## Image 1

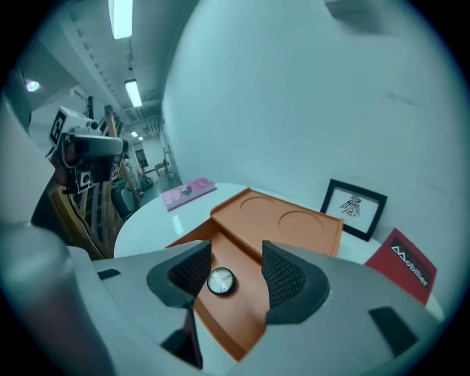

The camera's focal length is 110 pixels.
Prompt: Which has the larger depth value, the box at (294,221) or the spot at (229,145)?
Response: the spot at (229,145)

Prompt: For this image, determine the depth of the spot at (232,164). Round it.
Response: 24in

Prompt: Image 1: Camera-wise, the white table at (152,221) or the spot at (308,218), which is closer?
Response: the spot at (308,218)

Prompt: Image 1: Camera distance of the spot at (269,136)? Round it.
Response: 14in

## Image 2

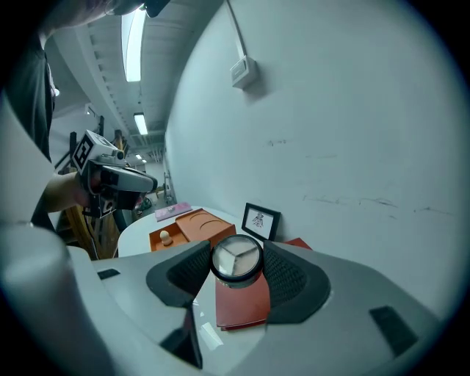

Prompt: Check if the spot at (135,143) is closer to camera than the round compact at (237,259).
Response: no

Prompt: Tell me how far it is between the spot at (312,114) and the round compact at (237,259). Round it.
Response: 12in

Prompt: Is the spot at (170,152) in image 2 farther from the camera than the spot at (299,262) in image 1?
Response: yes

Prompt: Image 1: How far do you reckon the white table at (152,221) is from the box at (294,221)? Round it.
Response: 19in

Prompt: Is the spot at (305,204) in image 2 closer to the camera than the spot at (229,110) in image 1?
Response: yes

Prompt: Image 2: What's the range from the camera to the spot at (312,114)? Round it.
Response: 8in

